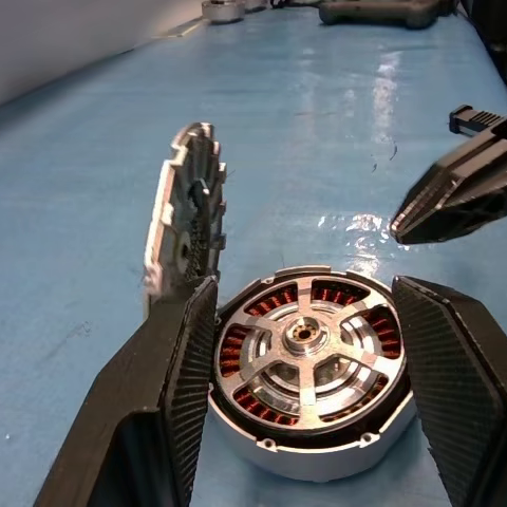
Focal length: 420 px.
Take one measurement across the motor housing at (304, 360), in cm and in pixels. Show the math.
Real size ≈ 9.7 cm
Edges: (289, 269), (324, 481)
Size in the image = √((324 - 289)² + (481 - 269)²) = 215 px
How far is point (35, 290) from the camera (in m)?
0.267
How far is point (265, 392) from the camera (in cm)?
16.5
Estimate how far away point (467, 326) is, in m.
0.074
